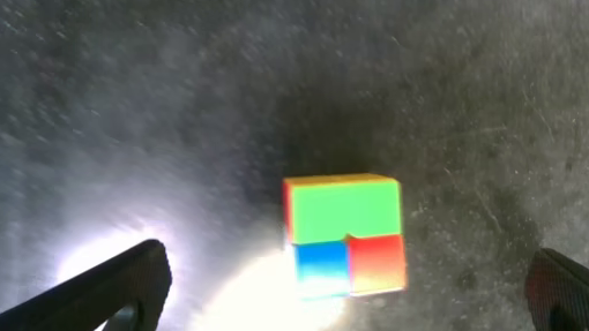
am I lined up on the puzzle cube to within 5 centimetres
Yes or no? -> yes
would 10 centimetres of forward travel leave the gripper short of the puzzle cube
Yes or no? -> no
